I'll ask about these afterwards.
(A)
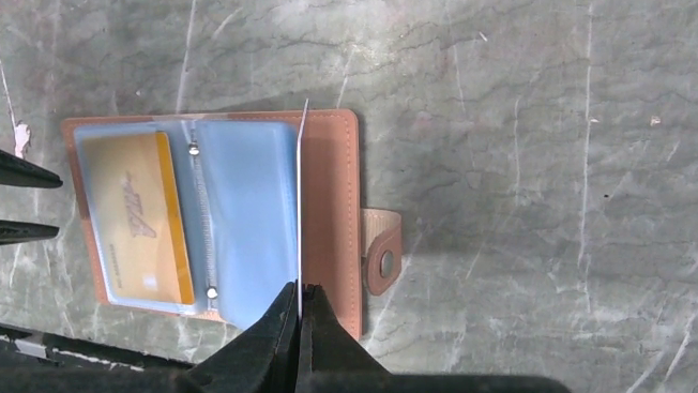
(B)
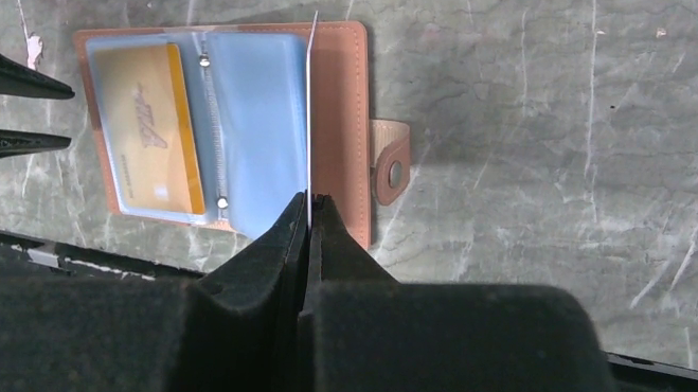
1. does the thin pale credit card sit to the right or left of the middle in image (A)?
Left.
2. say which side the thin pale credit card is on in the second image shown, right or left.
Left.
